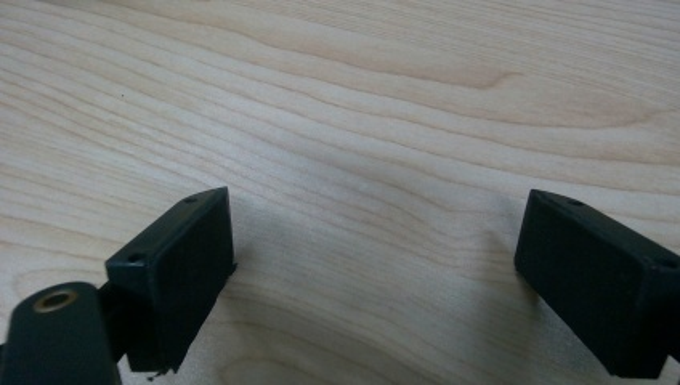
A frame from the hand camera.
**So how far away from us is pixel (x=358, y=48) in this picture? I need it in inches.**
Approximately 5.6 inches.

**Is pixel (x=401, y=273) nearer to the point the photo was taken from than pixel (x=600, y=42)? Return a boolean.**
True

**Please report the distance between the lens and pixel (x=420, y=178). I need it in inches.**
Approximately 4.4 inches.

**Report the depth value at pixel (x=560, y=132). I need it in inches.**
Approximately 4.8 inches.

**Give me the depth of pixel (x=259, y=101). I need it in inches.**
Approximately 5.1 inches.

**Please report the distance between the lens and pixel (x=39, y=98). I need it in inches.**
Approximately 5.1 inches.

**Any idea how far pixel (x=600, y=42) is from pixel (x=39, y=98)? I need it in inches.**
Approximately 8.7 inches.

